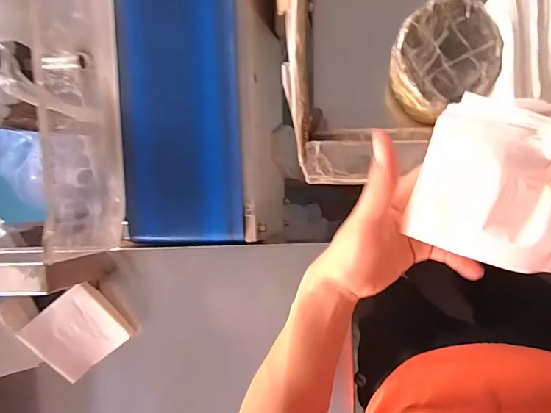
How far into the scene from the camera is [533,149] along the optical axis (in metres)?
0.233

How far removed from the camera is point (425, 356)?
1.434 feet

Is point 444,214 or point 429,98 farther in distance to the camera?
point 429,98

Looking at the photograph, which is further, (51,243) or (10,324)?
(10,324)

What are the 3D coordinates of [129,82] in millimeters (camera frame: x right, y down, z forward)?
(-163, -140, 513)

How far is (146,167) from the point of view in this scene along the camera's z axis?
51.7 cm

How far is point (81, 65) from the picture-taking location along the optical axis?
0.467m

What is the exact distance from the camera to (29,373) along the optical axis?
0.642 m

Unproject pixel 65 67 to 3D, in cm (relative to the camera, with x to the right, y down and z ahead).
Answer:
(-20.3, -13.5, 44.9)

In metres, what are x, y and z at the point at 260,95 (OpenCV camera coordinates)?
(-0.015, -0.134, 0.528)

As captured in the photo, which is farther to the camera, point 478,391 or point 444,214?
point 478,391

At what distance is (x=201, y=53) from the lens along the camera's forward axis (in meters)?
0.501

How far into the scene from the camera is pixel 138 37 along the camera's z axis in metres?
0.508

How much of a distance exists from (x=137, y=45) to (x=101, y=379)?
536 millimetres

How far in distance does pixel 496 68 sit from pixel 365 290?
0.205 metres

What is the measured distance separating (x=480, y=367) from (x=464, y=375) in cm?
1.8

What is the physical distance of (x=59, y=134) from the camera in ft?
1.419

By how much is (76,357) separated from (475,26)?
555 mm

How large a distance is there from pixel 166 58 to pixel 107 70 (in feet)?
0.228

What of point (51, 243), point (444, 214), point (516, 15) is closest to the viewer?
point (444, 214)

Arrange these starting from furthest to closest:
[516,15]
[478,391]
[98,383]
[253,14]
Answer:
[98,383]
[253,14]
[478,391]
[516,15]

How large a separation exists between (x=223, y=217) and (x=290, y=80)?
18.5cm

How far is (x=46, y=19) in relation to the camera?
0.443m
